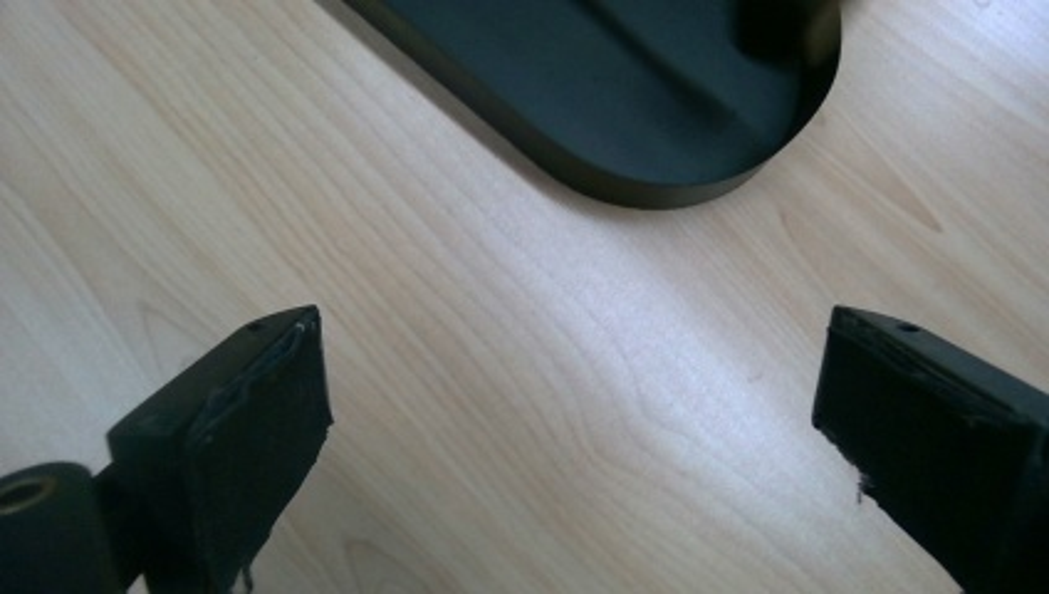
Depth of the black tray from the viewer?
25.0 cm

